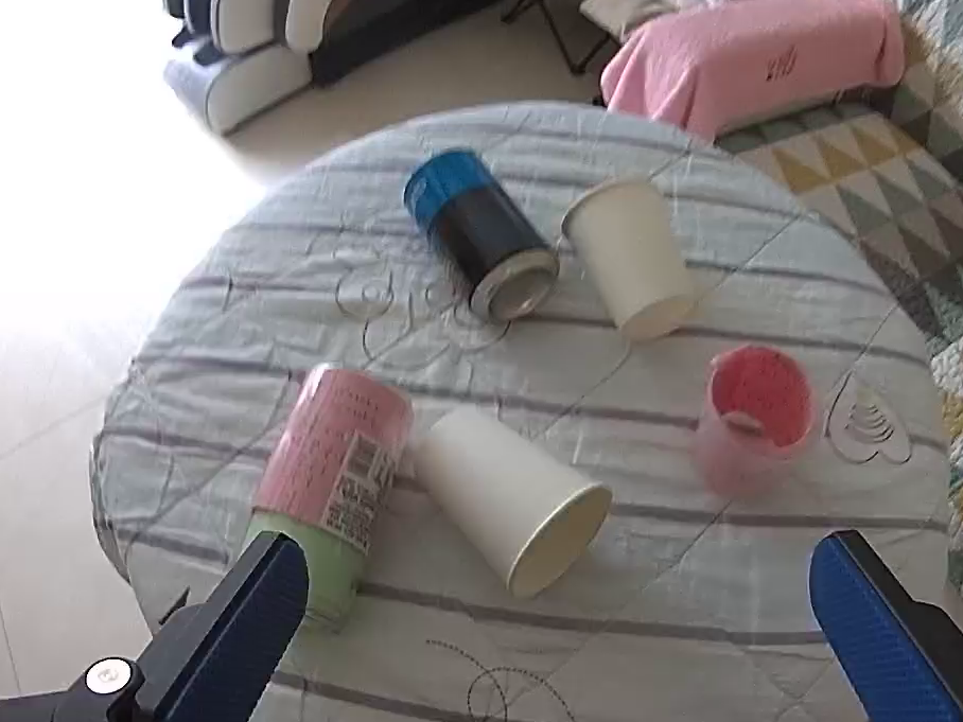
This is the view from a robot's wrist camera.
Seen from the camera, is the motion left or right when the hand shifts sideways from where the pink-labelled can at [330, 472] is to where the pink translucent cup at [759, 400] is? -> right
With the camera turned upside down around its lens axis, which side of the pink-labelled can at [330, 472] would the pink translucent cup at [759, 400] be on, right or left? -> left
If your eyes travel up the frame, which of the pink-labelled can at [330, 472] or the blue-black can at [453, 194] is the final one they meet? -> the blue-black can
